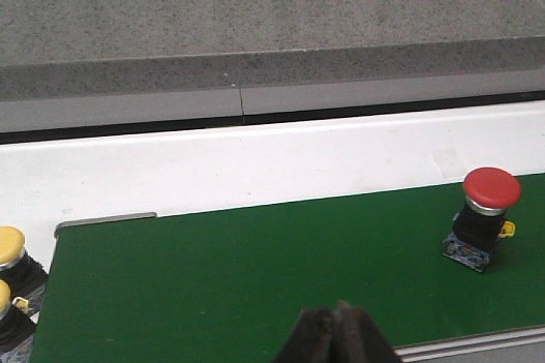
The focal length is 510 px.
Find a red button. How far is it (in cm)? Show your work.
Location: (490, 186)
Endpoints: (464, 188), (520, 188)
Apparent size = 520 - 464 = 56 px
Physical size ≈ 3.7 cm
Distance from the camera = focal length * physical size / apparent size = 510 * 3.7 / 56 = 33.7 cm
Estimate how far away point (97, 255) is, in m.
0.39
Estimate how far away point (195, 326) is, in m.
0.35
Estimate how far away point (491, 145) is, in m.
0.60
